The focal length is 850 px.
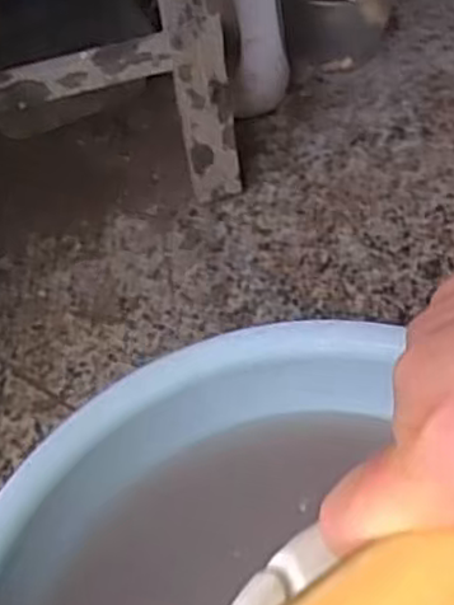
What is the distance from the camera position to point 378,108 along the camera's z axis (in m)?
0.70

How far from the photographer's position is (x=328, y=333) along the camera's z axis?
17.43 inches

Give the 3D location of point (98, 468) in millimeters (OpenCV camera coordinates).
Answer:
(-63, 79, 439)

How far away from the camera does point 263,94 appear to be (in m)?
0.66

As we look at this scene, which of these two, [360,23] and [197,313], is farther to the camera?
[360,23]

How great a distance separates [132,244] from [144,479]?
0.797 ft

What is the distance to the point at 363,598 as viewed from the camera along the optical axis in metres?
0.20

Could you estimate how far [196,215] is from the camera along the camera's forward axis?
65.8 cm

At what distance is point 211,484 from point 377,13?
0.49m

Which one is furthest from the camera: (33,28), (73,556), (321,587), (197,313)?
(33,28)

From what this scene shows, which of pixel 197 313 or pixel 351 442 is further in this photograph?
pixel 197 313

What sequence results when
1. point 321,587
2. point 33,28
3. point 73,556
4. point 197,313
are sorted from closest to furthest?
point 321,587 < point 73,556 < point 197,313 < point 33,28

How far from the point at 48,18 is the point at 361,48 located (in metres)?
0.28

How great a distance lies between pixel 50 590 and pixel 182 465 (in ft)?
0.27

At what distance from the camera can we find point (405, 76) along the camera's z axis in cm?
71.7

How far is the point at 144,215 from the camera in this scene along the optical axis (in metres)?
0.66

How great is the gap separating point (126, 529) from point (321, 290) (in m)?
0.24

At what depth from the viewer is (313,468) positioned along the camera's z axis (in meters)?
0.45

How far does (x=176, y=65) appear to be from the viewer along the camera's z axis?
54.7cm

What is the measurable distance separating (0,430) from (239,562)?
0.696 ft

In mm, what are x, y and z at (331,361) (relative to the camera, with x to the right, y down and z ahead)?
(53, 29, 445)

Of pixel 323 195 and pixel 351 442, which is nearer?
pixel 351 442

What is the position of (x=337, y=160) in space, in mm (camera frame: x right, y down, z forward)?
(89, -114, 674)
